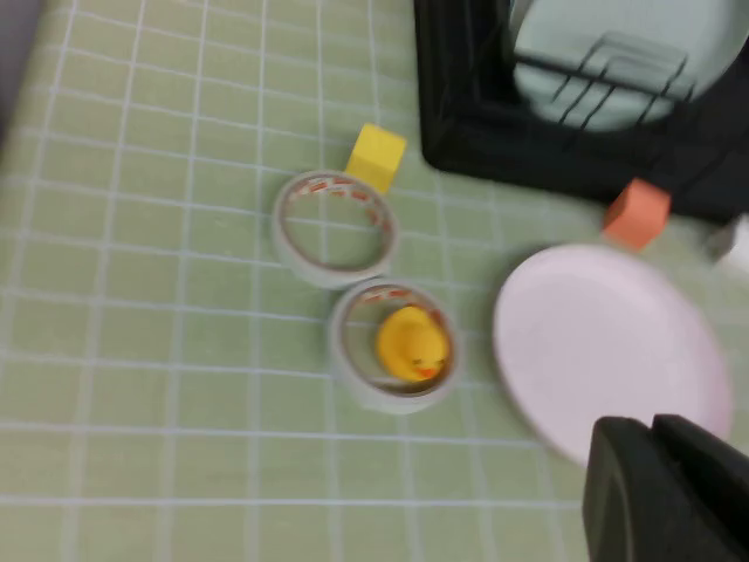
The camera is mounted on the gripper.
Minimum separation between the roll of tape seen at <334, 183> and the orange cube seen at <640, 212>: 7.4 inches
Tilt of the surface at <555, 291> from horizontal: 1 deg
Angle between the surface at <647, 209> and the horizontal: 2 deg
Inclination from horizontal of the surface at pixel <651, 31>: 82 deg
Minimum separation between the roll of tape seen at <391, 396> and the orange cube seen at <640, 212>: 7.2 inches
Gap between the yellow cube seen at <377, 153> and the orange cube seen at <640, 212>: 7.2 inches
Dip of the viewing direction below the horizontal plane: 55 deg
